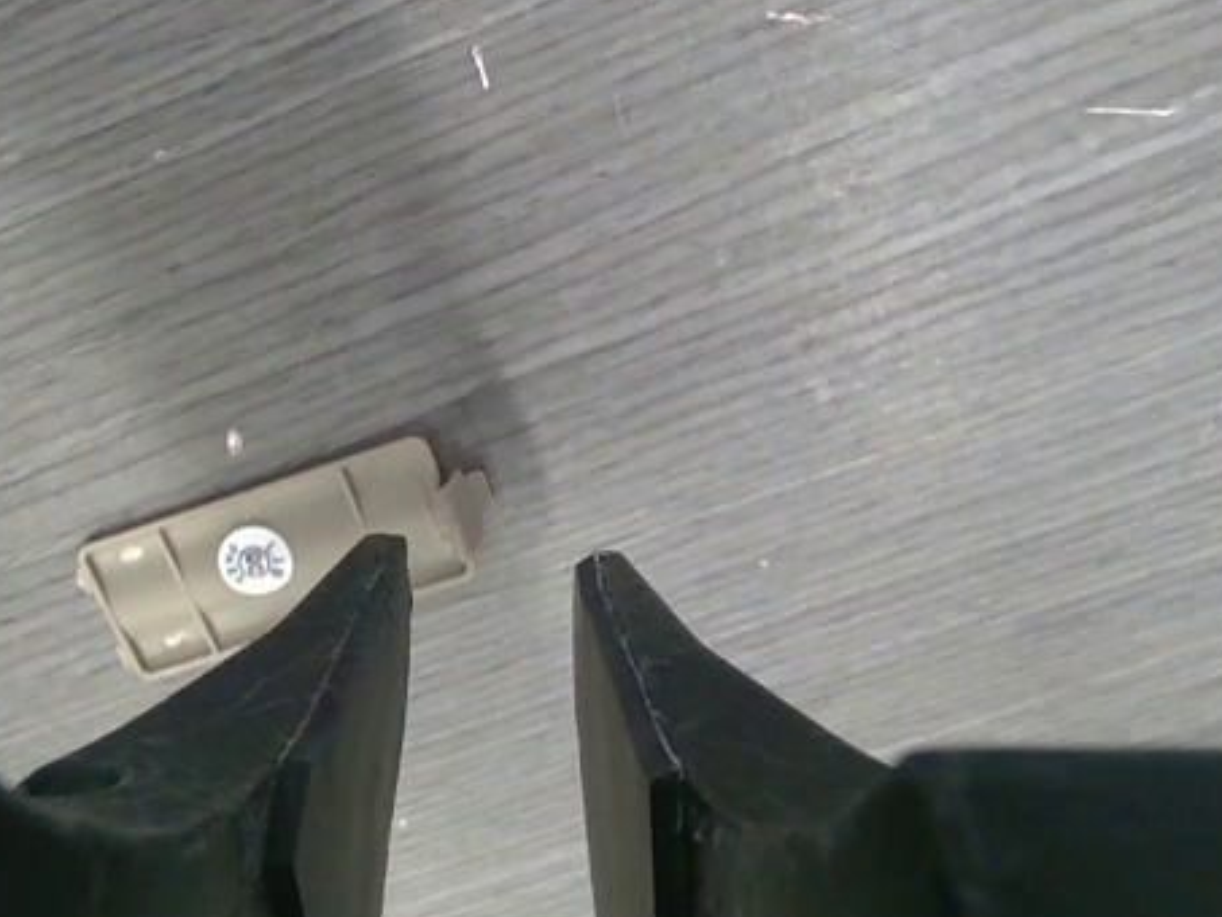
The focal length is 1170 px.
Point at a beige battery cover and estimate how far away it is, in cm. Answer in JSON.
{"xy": [206, 573], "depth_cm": 17.8}
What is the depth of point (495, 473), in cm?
17.3
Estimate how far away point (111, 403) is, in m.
0.167
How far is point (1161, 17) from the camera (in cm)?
15.0
